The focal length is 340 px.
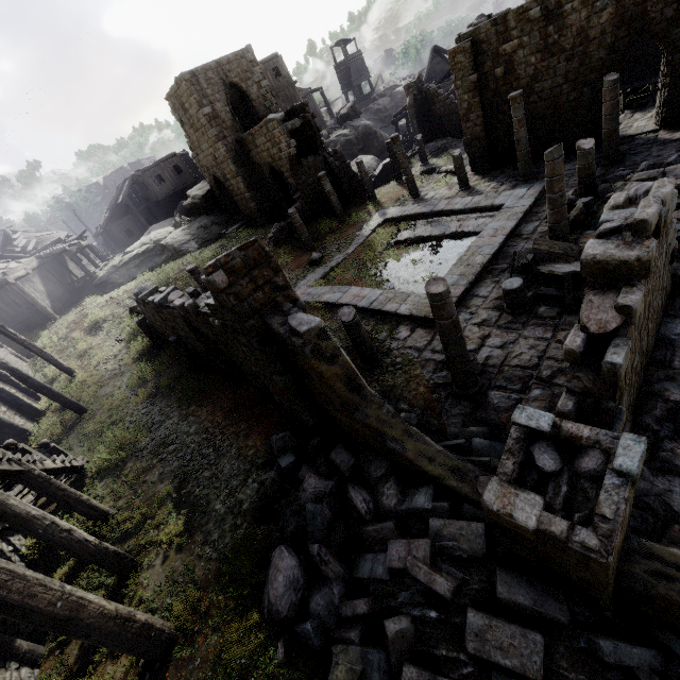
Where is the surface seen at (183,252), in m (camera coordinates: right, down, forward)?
(-13.06, -7.30, 28.33)

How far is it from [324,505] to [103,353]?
1907 cm

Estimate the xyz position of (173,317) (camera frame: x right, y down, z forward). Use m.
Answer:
(-5.72, -0.79, 11.69)

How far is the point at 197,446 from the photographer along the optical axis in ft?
36.7

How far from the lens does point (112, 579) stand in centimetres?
828

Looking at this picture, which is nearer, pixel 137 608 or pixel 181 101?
pixel 137 608

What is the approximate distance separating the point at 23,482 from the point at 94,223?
8178cm

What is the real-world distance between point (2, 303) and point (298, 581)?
29.2 m

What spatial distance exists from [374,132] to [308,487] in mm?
37350

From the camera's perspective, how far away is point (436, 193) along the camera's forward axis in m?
21.4

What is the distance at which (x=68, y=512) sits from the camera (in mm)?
10258

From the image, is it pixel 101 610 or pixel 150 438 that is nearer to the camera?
pixel 101 610

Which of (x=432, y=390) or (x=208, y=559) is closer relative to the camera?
(x=208, y=559)

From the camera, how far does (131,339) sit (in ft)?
66.5

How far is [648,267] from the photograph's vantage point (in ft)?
14.6

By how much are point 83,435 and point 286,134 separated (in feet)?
64.1

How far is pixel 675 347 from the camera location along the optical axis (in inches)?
294

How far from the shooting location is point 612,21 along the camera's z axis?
14.2 meters

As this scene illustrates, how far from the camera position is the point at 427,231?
1841 cm

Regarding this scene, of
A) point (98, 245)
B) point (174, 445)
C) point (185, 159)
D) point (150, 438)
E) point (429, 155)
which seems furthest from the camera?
point (98, 245)

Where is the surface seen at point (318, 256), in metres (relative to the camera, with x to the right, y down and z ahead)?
(-1.27, -4.86, 19.80)

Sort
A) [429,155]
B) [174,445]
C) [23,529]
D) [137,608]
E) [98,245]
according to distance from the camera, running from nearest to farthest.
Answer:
1. [23,529]
2. [137,608]
3. [174,445]
4. [429,155]
5. [98,245]

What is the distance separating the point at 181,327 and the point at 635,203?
42.0ft
